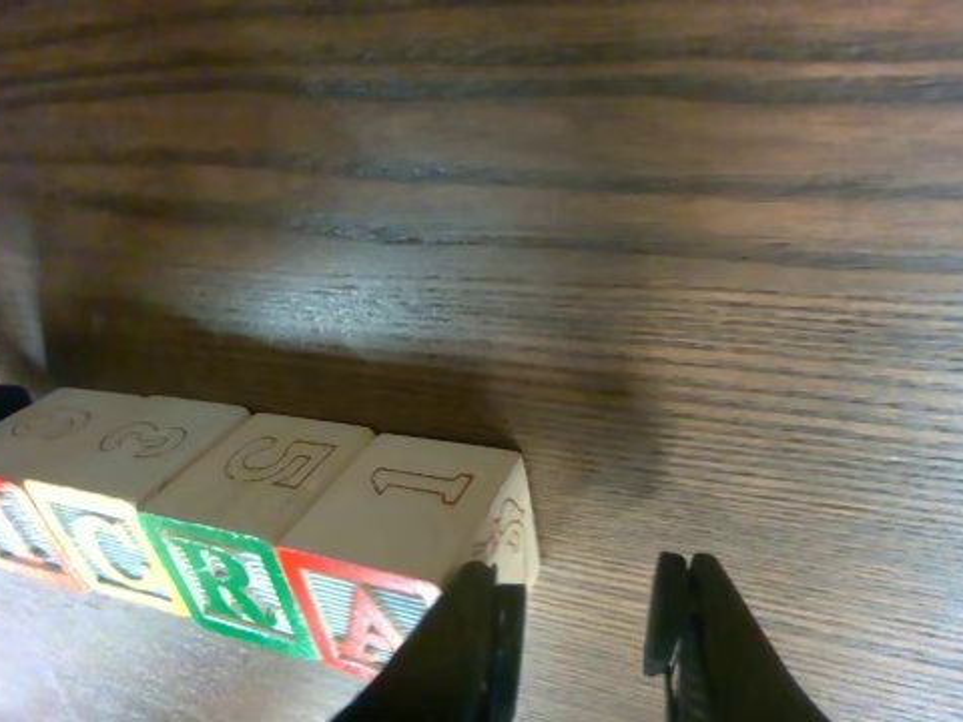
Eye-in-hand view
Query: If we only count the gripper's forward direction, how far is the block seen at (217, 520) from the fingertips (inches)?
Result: 0.4 inches
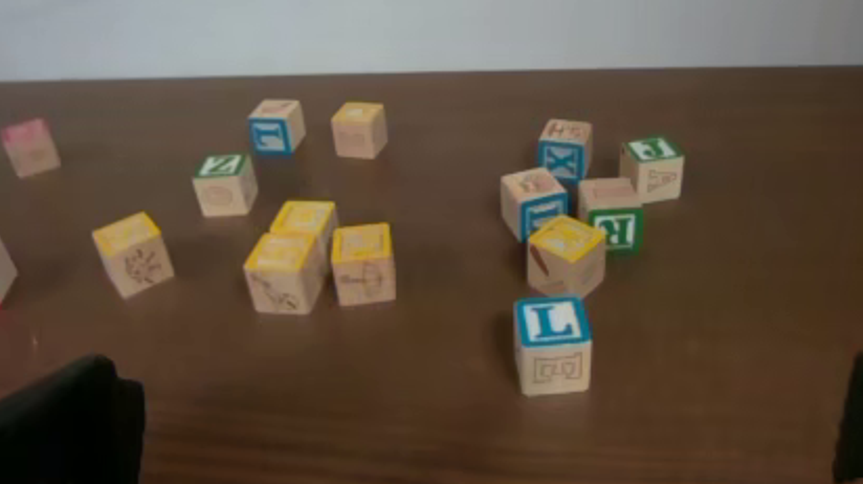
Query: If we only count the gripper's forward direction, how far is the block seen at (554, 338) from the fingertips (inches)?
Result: 6.4 inches
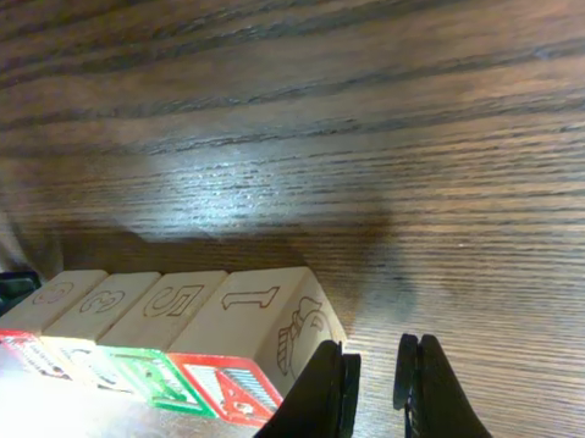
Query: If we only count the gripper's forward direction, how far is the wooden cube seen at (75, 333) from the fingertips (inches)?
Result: 0.6 inches
